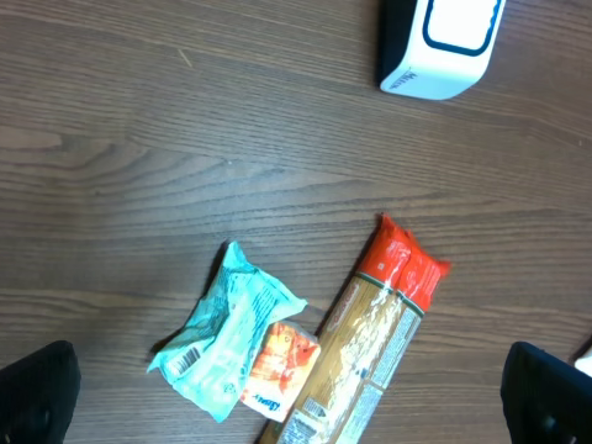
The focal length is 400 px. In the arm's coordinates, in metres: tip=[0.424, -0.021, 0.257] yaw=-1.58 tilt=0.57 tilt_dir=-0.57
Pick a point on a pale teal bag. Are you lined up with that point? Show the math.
Pale teal bag: at (204, 361)
Spot straight below the gripper: (183, 266)
Error right in the picture ≈ 0.015 m
Error up in the picture ≈ -0.075 m
Picture right, in the arm's axes = (cos(yaw), sin(yaw)) = (cos(-1.58), sin(-1.58)) = (-0.009, -1.000)
Picture up, in the arm's axes = (-sin(yaw), cos(yaw)) = (1.000, -0.009)
Move = error right * picture right + error up * picture up = 0.015 * (-0.009, -1.000) + (-0.075) * (1.000, -0.009) = (-0.075, -0.014) m
New position = tip + move = (0.424, -0.021) + (-0.075, -0.014) = (0.349, -0.035) m
Length of the move = sqrt((-0.075)^2 + (-0.014)^2) = 0.076 m
Lined up (within 0.02 m)? 0.076 >= 0.02, so no
